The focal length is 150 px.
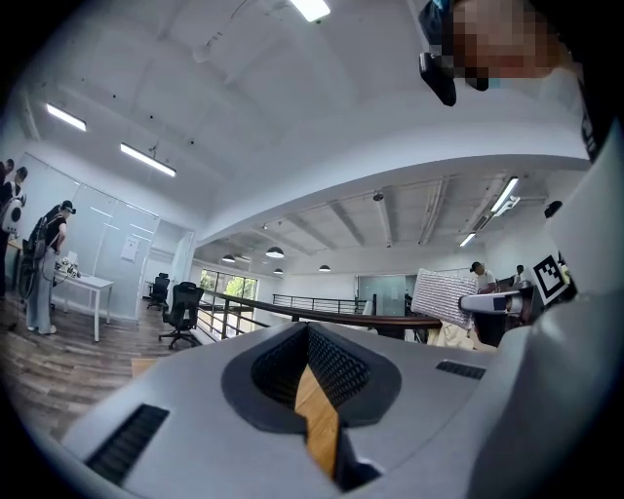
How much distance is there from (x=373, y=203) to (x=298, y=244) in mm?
3437

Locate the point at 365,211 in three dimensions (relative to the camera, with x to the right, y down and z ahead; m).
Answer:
(1.686, -1.114, 4.141)

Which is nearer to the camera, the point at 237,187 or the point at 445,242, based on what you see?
the point at 237,187

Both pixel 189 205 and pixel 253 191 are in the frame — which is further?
pixel 189 205

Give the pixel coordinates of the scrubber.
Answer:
(444,295)

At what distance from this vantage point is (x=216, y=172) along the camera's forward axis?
2929mm

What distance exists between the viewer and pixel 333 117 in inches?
69.06

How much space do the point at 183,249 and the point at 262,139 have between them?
319.3 centimetres

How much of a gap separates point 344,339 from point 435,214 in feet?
15.792

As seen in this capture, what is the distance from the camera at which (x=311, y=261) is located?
651.8 centimetres

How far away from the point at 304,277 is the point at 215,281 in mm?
3674

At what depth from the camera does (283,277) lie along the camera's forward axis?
6.467m

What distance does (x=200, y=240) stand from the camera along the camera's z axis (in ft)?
10.288

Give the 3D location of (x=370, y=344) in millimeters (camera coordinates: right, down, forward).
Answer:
(33, 51, 66)

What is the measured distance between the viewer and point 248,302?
5.380 feet

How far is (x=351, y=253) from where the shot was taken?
596.2cm

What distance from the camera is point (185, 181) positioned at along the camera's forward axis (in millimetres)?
2813

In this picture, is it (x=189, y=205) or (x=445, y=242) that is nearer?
(x=189, y=205)
